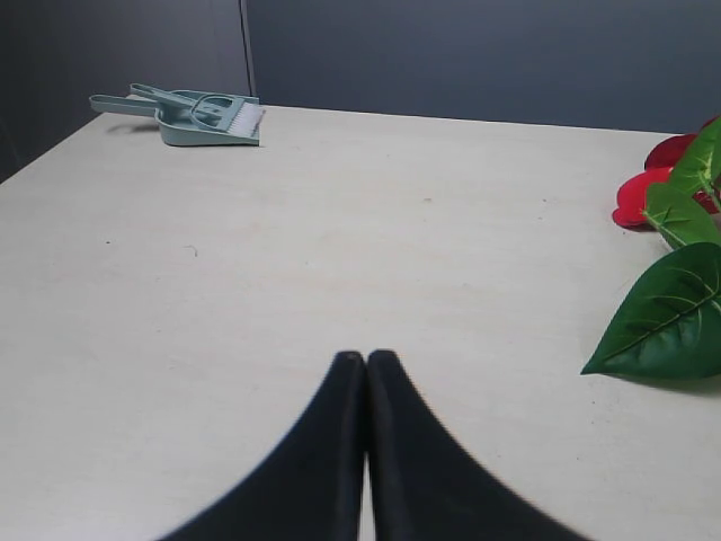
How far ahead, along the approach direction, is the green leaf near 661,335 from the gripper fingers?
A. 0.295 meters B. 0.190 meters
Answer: B.
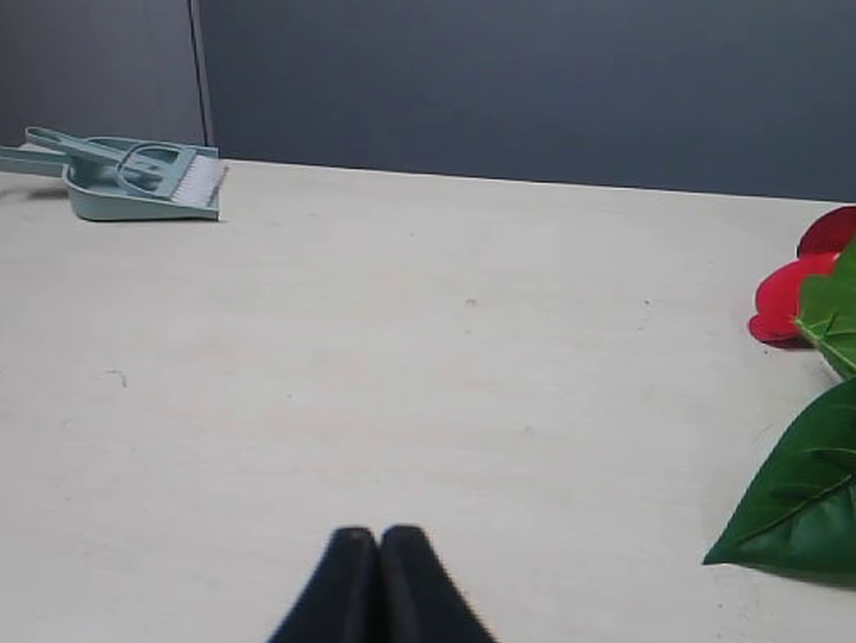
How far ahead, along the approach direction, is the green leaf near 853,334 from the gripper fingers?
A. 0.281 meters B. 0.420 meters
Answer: A.
